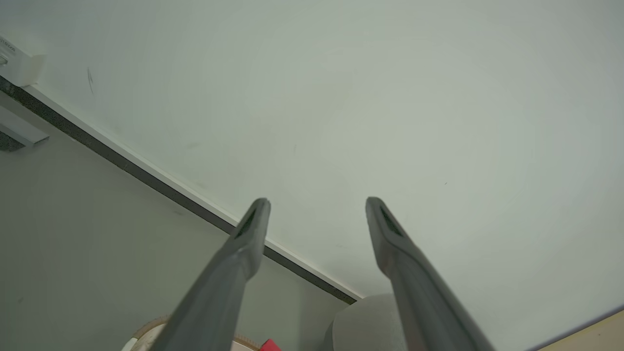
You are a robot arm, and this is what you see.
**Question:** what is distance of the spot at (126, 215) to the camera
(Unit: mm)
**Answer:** 579 mm

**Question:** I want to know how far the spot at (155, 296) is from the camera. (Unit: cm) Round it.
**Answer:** 51 cm

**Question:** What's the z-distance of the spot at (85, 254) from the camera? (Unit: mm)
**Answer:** 466 mm

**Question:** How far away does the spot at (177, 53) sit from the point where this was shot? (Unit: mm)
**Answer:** 517 mm

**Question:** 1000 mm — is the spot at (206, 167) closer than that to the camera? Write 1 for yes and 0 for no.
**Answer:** 1

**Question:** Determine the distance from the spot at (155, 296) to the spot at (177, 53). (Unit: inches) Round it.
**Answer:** 21 in

